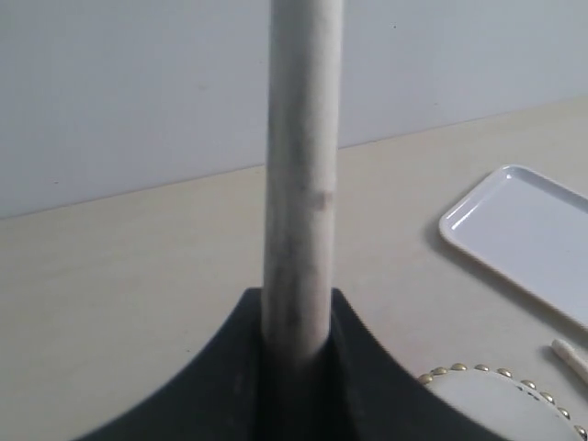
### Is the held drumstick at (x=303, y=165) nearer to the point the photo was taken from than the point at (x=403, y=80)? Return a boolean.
True

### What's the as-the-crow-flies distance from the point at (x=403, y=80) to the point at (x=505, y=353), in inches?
14.2 inches.

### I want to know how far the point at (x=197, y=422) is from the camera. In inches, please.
2.4 inches.

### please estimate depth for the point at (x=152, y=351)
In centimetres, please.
40.8 centimetres.

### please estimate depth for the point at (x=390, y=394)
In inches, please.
2.8 inches.

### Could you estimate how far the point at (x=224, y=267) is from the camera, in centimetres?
48.1 centimetres.

